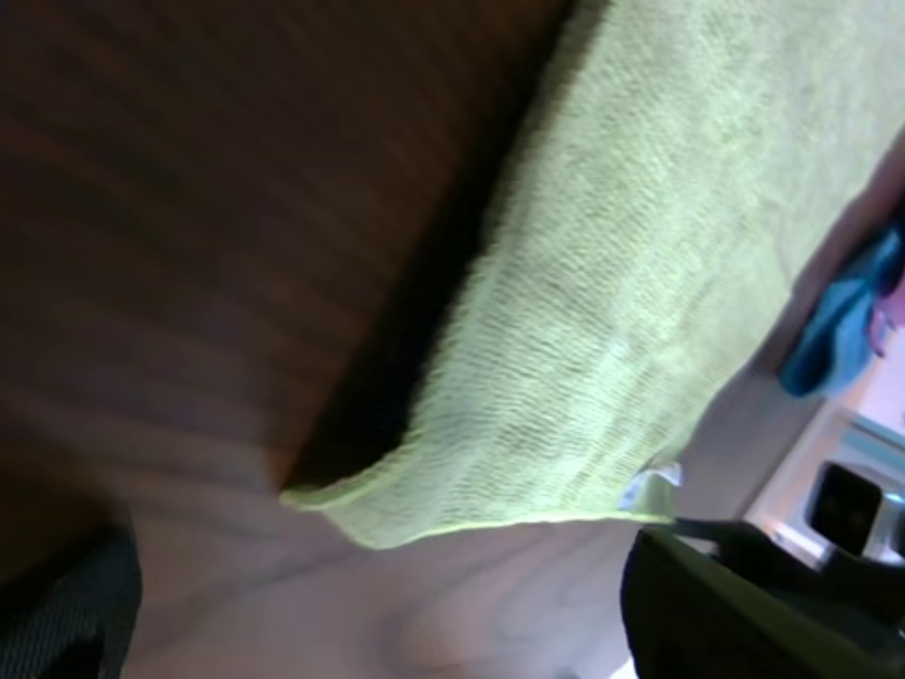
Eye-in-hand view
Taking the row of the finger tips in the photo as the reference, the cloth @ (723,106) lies above it.
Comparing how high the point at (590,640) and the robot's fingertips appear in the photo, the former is lower.
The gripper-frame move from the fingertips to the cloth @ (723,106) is 9.0 centimeters right, 5.7 centimeters up and 9.6 centimeters forward.
